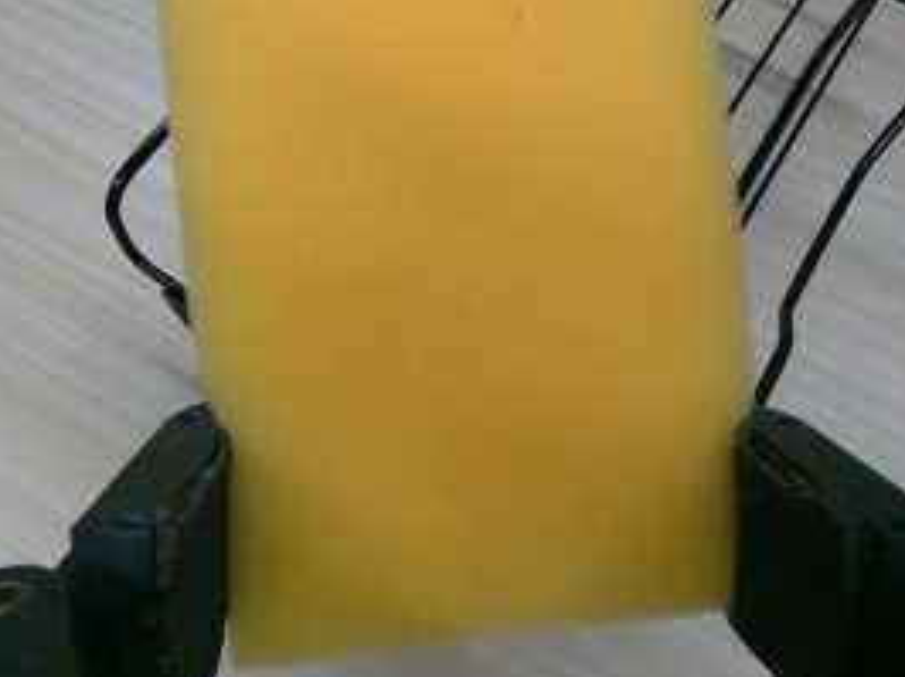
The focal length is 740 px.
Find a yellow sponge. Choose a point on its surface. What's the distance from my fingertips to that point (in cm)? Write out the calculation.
Where the fingertips would meet: pixel (472, 444), depth: about 11.2 cm
Yellow sponge: pixel (454, 168), depth: about 8.8 cm
Forward = object depth - fingertip depth = 8.8 - 11.2 = -2.4 cm
Right of the fingertips: about -0.4 cm
Down from the fingertips: about -3.4 cm
Distance = sqrt(forward^2 + right^2 + down^2) = sqrt((-2.4)^2 + (-0.4)^2 + (-3.4)^2) = 4.2 cm
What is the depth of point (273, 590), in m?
0.09
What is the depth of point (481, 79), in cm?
8.7
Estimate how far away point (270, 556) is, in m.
0.09
